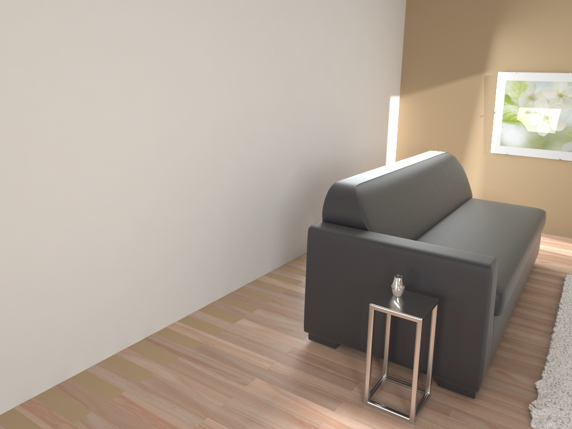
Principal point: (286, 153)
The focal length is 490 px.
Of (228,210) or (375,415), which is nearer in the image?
(375,415)

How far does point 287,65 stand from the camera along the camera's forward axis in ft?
11.6

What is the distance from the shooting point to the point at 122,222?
2.44 meters

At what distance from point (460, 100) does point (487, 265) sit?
337 centimetres

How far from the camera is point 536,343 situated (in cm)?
274

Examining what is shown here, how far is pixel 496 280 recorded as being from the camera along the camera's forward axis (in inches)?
86.5

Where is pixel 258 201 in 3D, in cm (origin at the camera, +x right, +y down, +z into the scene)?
(-19, 33, 342)

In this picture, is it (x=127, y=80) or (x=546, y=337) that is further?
(x=546, y=337)

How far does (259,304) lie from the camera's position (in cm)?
310

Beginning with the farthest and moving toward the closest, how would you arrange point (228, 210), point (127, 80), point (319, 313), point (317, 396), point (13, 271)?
point (228, 210) > point (319, 313) > point (127, 80) > point (317, 396) > point (13, 271)

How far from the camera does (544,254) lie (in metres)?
4.21

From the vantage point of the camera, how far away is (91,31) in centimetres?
218

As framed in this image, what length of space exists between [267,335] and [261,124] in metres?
1.36

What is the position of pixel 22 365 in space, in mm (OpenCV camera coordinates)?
(-1115, 893, 2077)

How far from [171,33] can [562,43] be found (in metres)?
3.79

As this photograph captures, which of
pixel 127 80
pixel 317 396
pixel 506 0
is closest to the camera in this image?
pixel 317 396

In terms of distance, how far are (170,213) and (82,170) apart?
0.62 m

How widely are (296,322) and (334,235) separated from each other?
28.6 inches

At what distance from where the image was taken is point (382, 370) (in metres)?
2.43

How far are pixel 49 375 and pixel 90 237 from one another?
2.05 feet

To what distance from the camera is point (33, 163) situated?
203 centimetres

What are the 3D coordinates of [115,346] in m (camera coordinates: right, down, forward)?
(-0.86, 0.97, 2.49)

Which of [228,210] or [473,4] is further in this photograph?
[473,4]
